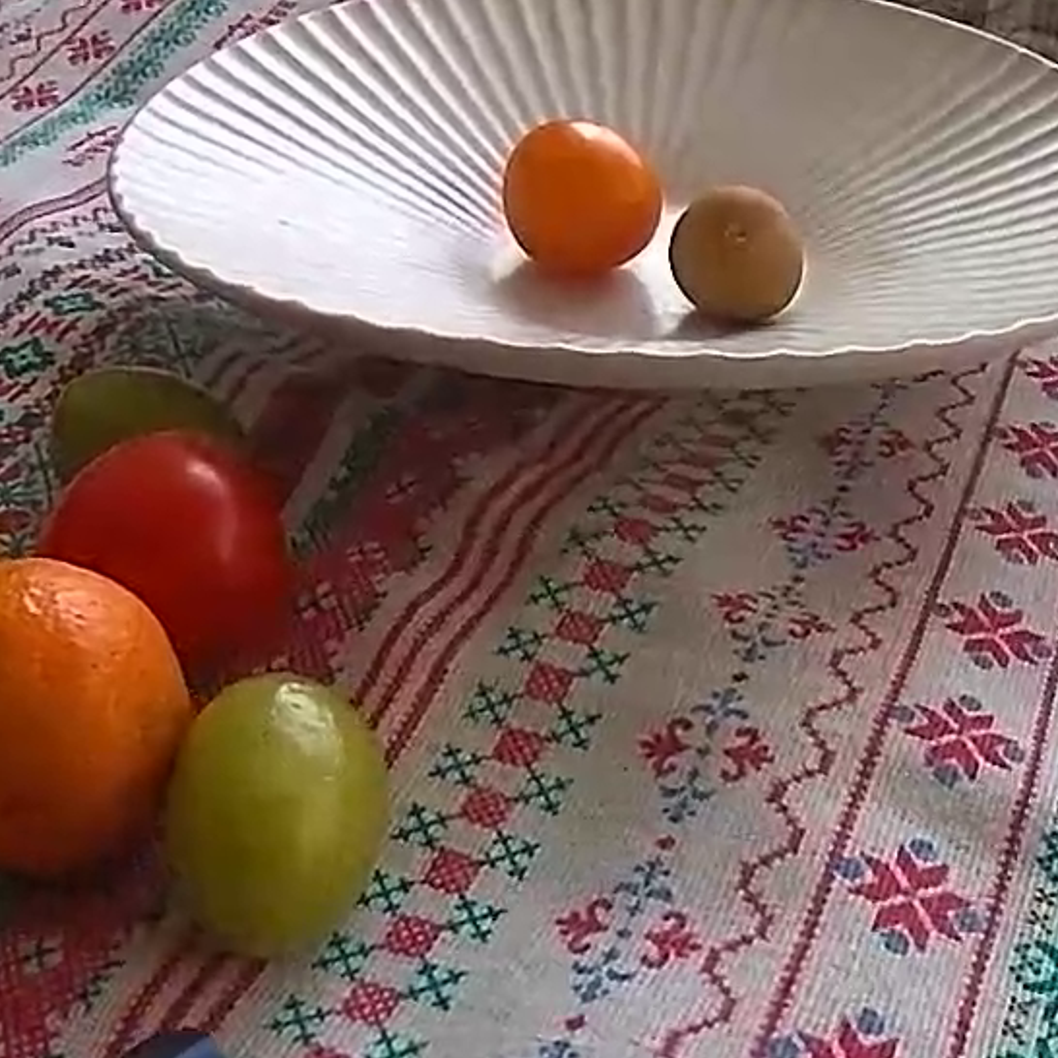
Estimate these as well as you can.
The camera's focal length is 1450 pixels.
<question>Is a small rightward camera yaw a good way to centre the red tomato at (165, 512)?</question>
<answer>no</answer>
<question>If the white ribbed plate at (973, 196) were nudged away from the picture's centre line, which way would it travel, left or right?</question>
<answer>right</answer>
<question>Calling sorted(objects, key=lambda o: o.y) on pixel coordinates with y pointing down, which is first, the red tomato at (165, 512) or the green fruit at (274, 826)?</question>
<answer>the red tomato</answer>
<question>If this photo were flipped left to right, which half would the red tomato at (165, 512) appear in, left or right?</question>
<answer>right</answer>
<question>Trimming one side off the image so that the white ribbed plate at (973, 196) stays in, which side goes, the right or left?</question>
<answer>left</answer>
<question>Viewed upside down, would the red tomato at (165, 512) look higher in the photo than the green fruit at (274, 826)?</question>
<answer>no</answer>
